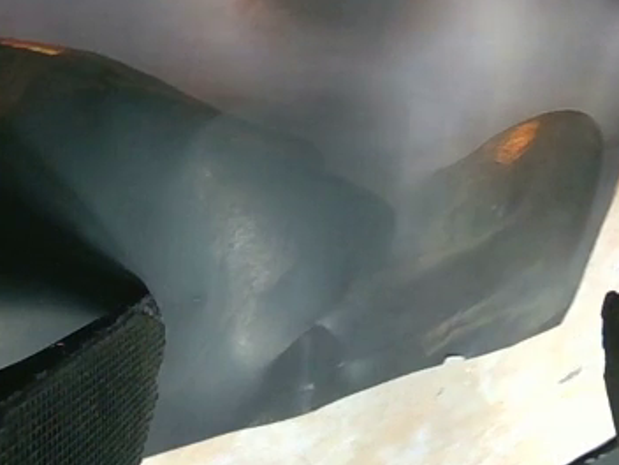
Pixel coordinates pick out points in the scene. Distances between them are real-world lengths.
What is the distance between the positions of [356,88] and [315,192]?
0.078 feet

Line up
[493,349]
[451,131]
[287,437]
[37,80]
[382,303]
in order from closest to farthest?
1. [37,80]
2. [451,131]
3. [382,303]
4. [287,437]
5. [493,349]

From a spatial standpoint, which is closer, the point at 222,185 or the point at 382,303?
the point at 222,185

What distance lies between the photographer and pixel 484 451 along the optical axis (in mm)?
289

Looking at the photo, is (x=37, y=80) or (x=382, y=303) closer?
(x=37, y=80)

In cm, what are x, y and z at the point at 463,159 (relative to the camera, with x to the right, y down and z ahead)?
(3.6, -1.7, 17.3)

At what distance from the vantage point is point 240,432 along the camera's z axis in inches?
7.87

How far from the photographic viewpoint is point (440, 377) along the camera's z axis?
0.776 feet

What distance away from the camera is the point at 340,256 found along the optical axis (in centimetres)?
17.3

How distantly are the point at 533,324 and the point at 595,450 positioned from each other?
151 mm

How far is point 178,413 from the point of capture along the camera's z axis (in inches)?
6.97

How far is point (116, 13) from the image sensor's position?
0.114 metres

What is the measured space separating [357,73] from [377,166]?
0.081 ft

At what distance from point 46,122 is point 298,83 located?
4.3 cm

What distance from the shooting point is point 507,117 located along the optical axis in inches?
6.78

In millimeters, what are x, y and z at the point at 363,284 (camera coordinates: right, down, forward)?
(13, 12, 183)

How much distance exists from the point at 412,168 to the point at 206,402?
0.235 feet

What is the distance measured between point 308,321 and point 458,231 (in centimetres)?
4.4

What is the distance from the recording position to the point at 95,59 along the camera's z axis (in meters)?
0.117

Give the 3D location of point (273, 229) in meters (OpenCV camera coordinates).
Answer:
(-0.007, -0.001, 0.158)

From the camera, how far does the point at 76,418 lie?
111mm

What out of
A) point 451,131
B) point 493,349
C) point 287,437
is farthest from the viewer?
point 493,349

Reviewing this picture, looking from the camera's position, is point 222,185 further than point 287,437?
No
